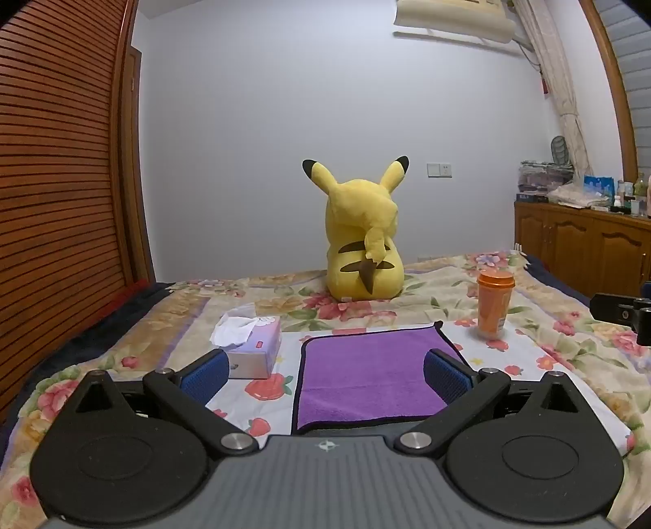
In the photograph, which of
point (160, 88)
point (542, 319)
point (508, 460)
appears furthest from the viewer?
point (160, 88)

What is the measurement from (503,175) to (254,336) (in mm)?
2017

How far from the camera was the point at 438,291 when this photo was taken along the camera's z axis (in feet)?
2.984

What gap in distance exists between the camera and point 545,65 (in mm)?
1235

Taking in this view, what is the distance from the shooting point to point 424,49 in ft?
5.013

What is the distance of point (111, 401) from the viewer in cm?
6.5

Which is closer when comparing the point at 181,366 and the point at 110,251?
the point at 181,366

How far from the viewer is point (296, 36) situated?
58.66 inches

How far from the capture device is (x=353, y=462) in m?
0.054

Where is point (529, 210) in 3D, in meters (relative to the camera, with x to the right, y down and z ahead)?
(1.334, -0.476, 1.655)

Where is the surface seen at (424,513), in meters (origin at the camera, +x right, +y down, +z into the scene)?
(0.016, 0.039, 0.038)

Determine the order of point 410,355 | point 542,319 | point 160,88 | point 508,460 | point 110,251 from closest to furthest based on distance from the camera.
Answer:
point 508,460 → point 410,355 → point 542,319 → point 110,251 → point 160,88

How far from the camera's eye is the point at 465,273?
41.15 inches

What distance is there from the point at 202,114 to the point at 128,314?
1501 mm

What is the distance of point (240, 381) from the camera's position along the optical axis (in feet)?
1.613

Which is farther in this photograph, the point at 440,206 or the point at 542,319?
the point at 440,206

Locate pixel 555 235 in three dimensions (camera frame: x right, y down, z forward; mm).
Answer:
(1349, -276, 1419)

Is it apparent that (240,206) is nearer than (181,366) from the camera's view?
No

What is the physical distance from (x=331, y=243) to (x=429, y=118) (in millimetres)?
1351

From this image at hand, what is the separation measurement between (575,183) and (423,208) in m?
1.074

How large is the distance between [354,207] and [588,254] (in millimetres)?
1330

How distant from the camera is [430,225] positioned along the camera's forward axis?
1.881 m

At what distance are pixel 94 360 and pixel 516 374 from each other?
32.28 inches
